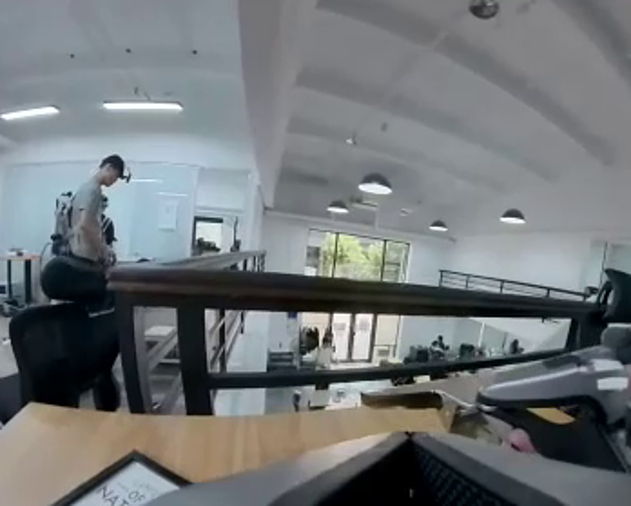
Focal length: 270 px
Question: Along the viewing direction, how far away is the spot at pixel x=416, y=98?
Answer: ~4.14 meters

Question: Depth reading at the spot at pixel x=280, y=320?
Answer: ~8.52 meters

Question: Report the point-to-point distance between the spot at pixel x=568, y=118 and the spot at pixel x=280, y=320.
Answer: ~8.63 meters

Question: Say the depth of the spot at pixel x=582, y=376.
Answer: ~0.10 meters

